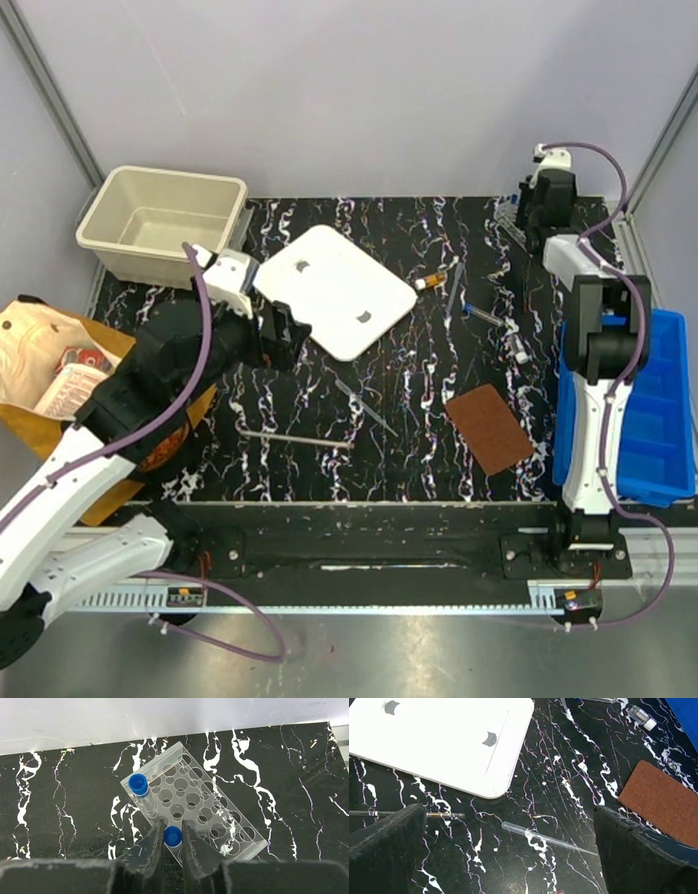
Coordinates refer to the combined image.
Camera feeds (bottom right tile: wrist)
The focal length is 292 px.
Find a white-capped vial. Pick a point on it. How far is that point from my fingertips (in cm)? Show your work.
Where the fingertips would meet: pixel (507, 811), depth ≈ 14.9 cm
White-capped vial: pixel (639, 716), depth ≈ 55.8 cm
Forward = object depth - fingertip depth = 55.8 - 14.9 = 40.9 cm
Right of the fingertips ≈ 25.0 cm
Down from the fingertips ≈ -12.9 cm
Straight-line distance = sqrt(forward^2 + right^2 + down^2) = sqrt(40.9^2 + 25.0^2 + (-12.9)^2) = 49.6 cm
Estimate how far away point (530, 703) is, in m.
0.535
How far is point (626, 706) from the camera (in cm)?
58.7
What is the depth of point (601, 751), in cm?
53.2
